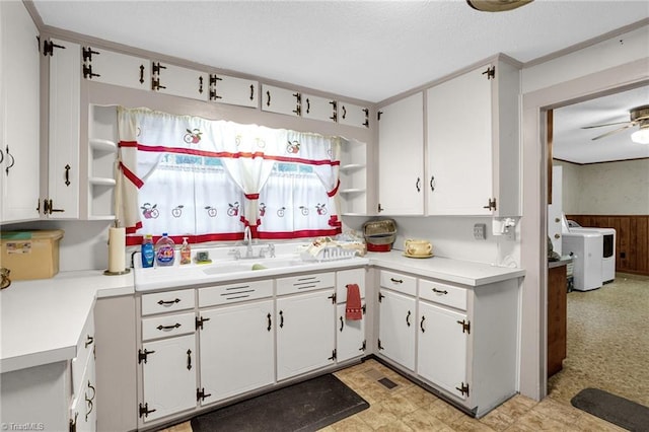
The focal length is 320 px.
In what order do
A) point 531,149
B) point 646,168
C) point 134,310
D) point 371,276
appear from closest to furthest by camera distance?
1. point 134,310
2. point 531,149
3. point 371,276
4. point 646,168

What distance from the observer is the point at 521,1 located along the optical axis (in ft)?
4.22

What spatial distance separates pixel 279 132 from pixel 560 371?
3109 millimetres

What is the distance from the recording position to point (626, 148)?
5.41 meters

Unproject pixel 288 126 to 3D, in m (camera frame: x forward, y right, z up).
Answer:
(2.76, -0.31, 0.77)

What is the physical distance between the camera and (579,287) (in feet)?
17.3

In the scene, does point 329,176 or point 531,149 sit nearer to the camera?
point 531,149

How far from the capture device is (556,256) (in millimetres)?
2646

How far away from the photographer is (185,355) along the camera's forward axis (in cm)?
198

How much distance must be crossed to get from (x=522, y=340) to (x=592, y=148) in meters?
4.73

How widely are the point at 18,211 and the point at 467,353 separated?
2.61m

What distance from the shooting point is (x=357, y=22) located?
1.83 metres

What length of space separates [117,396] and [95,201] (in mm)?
1251

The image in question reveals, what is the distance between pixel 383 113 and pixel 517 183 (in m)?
1.40

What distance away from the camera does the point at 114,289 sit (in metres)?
1.75

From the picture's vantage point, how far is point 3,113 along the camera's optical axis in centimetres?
136

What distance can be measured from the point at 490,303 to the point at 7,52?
2.93 m

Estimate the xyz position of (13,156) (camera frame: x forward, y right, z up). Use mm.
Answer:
(1466, -1411, 269)

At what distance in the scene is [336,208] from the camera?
10.6 ft

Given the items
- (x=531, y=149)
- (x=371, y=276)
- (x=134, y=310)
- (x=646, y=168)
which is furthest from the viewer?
(x=646, y=168)

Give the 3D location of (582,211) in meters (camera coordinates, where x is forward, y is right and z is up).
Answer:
(7.36, 5.88, 0.10)

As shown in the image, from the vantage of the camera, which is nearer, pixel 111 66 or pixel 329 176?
pixel 111 66

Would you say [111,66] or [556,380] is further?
[556,380]
